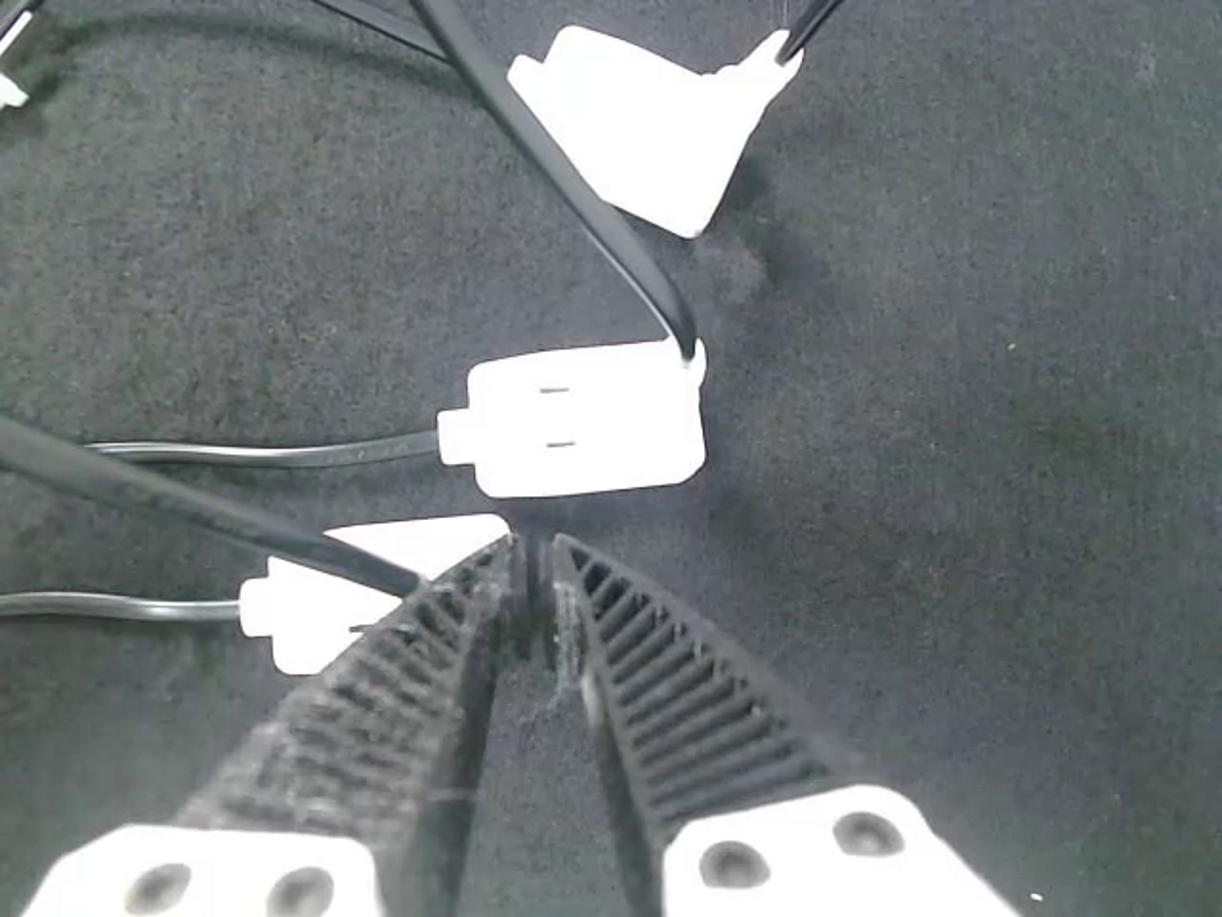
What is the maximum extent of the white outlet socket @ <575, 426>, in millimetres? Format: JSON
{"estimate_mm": 56}
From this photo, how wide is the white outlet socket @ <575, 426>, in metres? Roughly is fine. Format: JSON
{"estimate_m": 0.03}
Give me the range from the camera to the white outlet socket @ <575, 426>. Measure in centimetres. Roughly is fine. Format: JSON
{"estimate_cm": 18}
